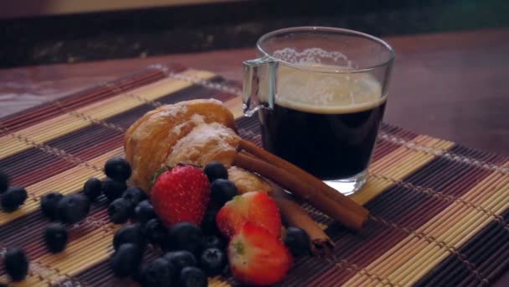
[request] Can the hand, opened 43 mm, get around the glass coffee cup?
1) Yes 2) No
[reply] 2
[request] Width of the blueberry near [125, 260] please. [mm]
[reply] 15 mm.
